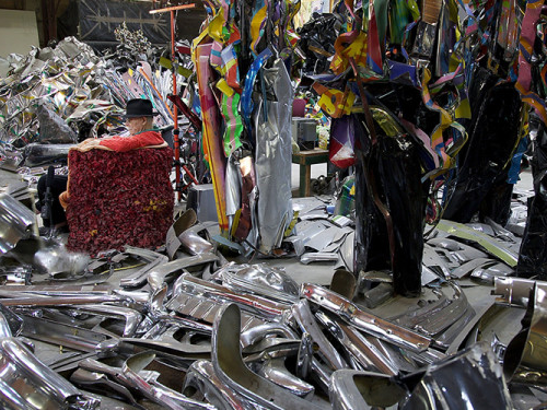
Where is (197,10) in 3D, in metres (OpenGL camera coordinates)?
(-1.85, 4.79, -12.53)

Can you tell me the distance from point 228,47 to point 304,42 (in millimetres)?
1614

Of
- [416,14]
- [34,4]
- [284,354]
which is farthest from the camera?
[34,4]

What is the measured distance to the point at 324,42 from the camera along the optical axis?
4564mm

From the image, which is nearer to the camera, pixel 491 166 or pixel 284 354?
pixel 284 354

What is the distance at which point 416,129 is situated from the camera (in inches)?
103

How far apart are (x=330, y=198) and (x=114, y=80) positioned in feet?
13.9

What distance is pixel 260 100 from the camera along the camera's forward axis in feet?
11.0

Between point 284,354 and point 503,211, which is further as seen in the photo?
point 503,211

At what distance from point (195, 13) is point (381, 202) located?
36.2 feet

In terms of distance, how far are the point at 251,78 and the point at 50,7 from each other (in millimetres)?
11790

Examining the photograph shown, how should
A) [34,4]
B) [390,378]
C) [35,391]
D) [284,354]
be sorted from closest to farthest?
[390,378] < [35,391] < [284,354] < [34,4]

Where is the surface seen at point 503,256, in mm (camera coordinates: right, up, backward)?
(1580, -353, -3340)

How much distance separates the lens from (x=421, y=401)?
1.10m

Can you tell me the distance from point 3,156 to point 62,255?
14.0ft

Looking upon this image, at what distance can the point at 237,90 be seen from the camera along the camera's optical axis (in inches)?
132

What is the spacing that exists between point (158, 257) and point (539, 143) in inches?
98.4

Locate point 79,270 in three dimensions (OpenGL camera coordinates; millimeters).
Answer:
(-1242, -422, -3335)

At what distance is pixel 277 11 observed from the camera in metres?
3.33

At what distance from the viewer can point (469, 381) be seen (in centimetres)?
102

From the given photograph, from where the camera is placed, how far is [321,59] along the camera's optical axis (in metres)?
3.95

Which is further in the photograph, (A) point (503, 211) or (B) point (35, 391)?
(A) point (503, 211)

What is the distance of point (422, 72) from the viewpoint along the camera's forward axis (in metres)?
2.47
